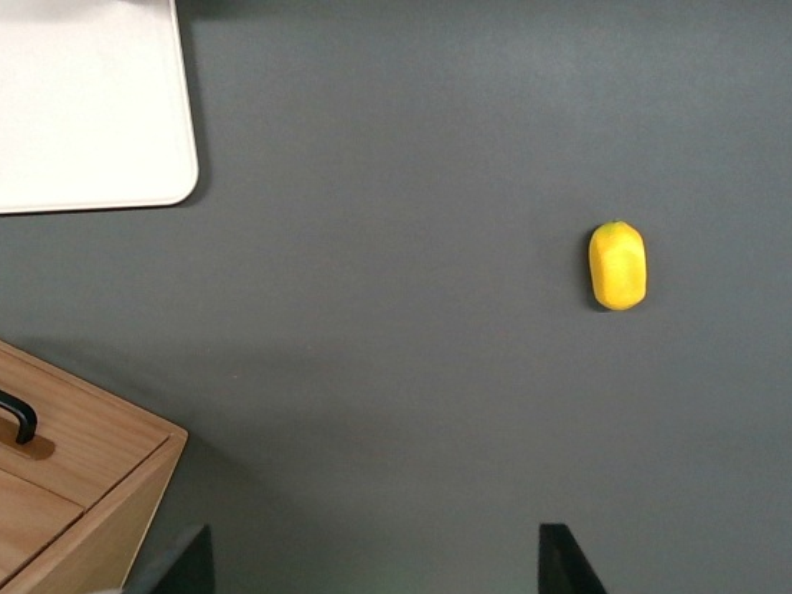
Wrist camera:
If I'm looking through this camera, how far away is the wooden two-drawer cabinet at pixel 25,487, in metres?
~0.426 m.

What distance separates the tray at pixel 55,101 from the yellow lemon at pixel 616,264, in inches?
~21.0 in.

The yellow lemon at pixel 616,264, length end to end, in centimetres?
~8.2 cm.

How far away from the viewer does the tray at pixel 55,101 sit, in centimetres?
~50.7 cm.

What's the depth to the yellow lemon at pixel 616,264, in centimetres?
~48.7 cm.

